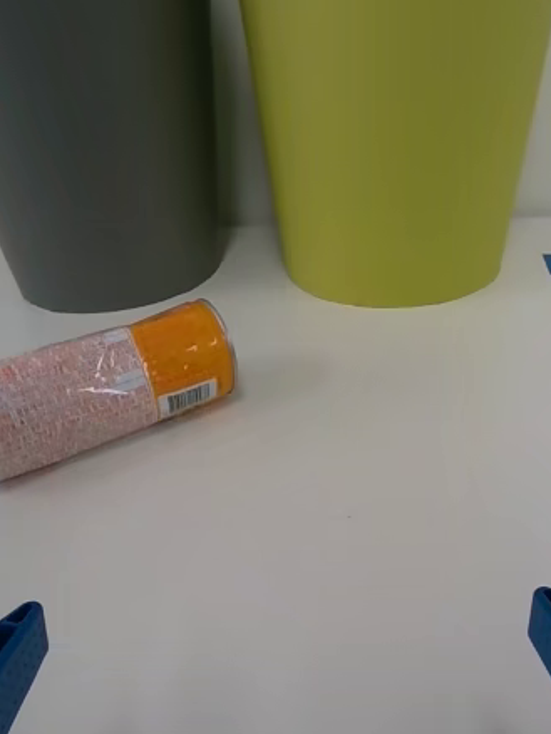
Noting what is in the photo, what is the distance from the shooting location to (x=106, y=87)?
0.39 m

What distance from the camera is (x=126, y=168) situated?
1.374ft

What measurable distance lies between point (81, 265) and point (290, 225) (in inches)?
5.59

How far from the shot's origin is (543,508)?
0.874 ft

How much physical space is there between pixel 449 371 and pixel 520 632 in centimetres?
17.3

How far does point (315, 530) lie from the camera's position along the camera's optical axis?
0.875 feet

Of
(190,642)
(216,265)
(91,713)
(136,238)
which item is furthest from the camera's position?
(216,265)

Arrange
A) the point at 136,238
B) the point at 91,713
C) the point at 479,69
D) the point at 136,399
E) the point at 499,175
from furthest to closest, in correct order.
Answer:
the point at 136,238, the point at 499,175, the point at 479,69, the point at 136,399, the point at 91,713

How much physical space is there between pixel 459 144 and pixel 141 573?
289mm

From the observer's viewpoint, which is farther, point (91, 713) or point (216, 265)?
point (216, 265)

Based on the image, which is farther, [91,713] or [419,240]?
[419,240]

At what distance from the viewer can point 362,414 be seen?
334 millimetres

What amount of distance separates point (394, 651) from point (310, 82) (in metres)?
0.30

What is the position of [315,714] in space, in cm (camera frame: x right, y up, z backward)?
(1.3, -10.9, -19.7)

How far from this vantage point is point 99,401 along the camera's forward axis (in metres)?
0.30

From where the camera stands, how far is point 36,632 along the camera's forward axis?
141mm

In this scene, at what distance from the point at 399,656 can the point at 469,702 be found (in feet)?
0.09

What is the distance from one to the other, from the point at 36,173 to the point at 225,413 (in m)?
0.20

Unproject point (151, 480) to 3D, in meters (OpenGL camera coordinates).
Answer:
(-0.058, -0.053, -0.304)

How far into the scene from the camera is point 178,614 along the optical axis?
23.5 centimetres

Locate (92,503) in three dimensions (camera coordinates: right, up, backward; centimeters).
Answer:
(-8.2, -6.1, -29.2)

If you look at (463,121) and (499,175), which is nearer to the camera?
(463,121)

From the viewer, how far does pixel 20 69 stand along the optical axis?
14.70 inches
